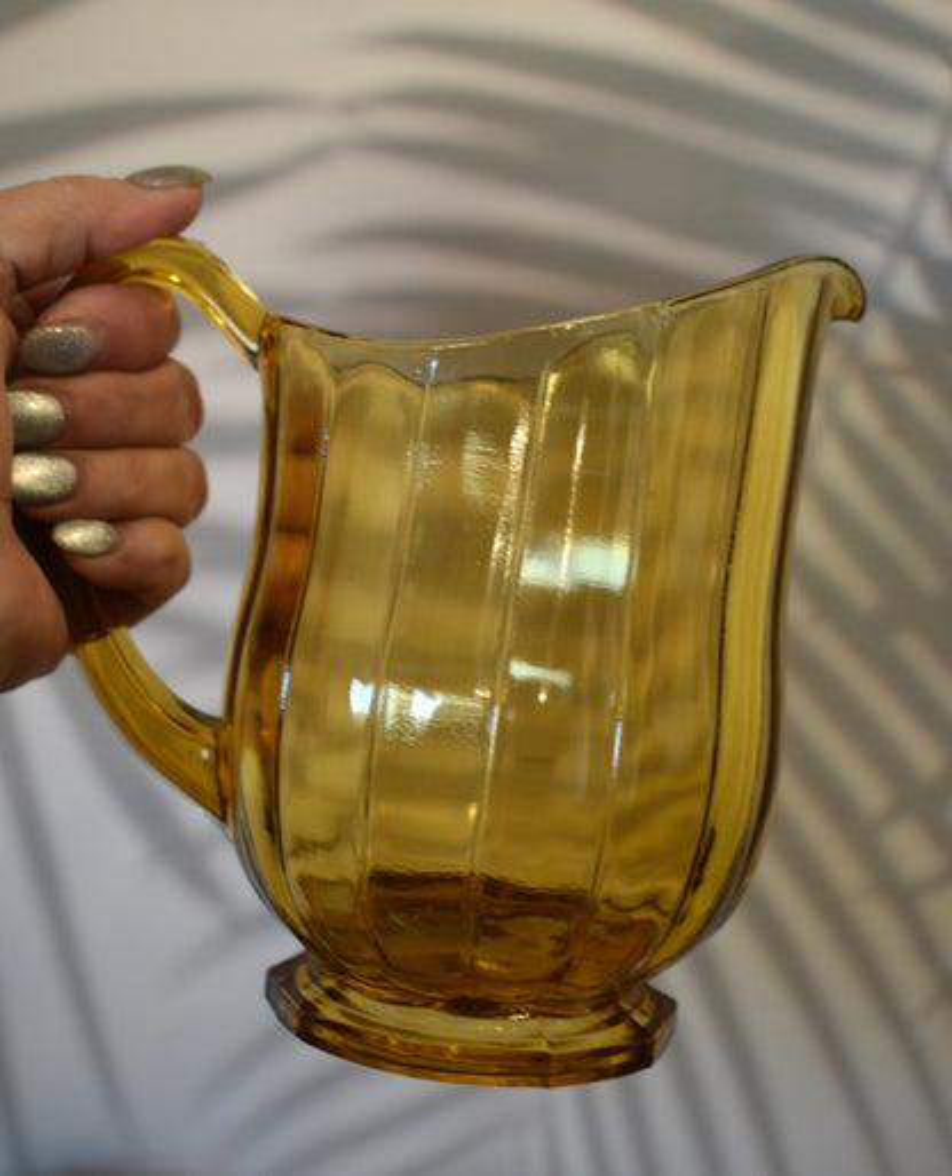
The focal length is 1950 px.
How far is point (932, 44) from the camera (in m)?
0.56
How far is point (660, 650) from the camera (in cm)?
40.8
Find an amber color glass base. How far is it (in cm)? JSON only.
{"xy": [472, 1030], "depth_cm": 42.1}
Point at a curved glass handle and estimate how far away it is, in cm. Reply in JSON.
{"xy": [90, 623], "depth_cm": 47.8}
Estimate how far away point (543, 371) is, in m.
0.41
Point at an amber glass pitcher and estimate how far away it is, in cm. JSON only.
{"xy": [497, 660], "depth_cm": 40.5}
